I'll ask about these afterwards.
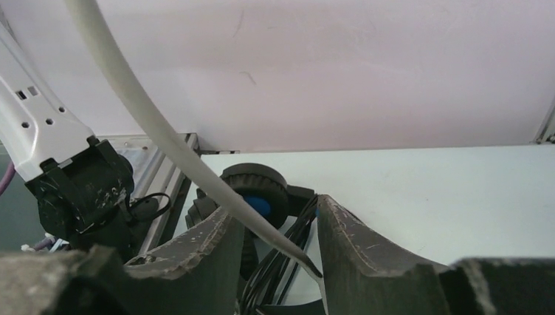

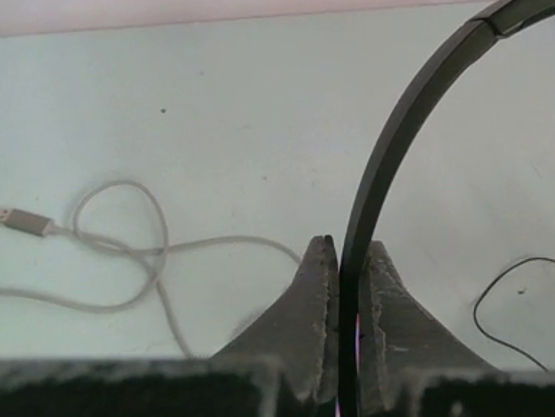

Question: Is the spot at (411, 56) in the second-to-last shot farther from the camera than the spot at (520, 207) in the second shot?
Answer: Nope

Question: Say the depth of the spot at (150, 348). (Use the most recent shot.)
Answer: 545mm

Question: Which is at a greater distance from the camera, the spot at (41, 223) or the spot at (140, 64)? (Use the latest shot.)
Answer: The spot at (140, 64)

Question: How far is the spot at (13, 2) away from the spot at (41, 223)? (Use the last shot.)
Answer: 263mm

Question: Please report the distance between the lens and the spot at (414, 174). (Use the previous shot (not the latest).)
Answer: 521mm

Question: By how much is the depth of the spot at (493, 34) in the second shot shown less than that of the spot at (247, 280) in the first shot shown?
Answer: 194mm

